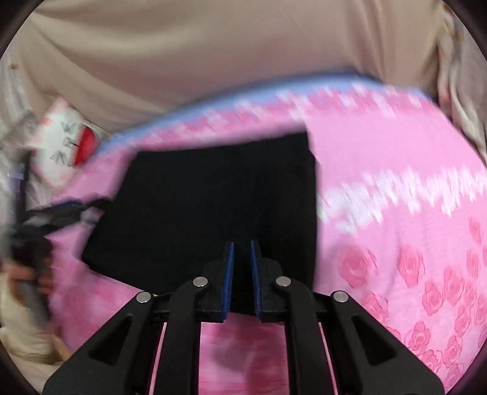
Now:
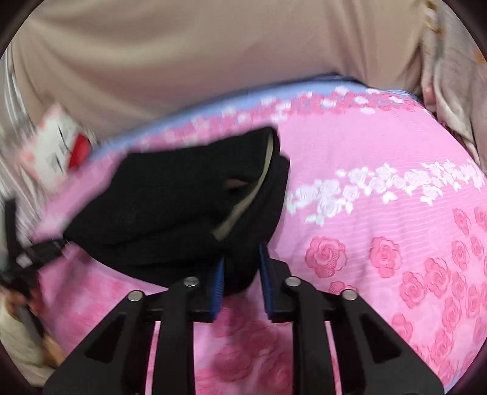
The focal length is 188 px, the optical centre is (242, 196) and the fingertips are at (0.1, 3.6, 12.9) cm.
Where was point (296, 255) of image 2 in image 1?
[329, 264]
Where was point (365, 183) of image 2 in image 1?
[392, 191]
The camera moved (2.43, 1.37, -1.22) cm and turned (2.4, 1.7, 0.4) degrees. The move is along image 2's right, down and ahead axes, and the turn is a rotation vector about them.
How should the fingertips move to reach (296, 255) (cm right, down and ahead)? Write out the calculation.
In image 1: (329, 264)
Lens distortion: too large to triangulate
Depth ≈ 15.1 cm
Right of the camera ≈ 4.6 cm
Down from the camera ≈ 5.0 cm
From the fingertips = (right, down, depth) - fingertips = (4.6, 5.0, 15.1) - (0.1, 3.6, 12.9) = (4.5, 1.4, 2.2) cm
Between the fingers? no
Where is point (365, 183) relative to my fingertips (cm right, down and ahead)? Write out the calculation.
In image 1: (392, 191)
Lens distortion: too large to triangulate
Depth ≈ 18.1 cm
Right of the camera ≈ 14.0 cm
Down from the camera ≈ -1.5 cm
From the fingertips = (right, down, depth) - fingertips = (14.0, -1.5, 18.1) - (0.1, 3.6, 12.9) = (13.9, -5.1, 5.2) cm
Between the fingers? no
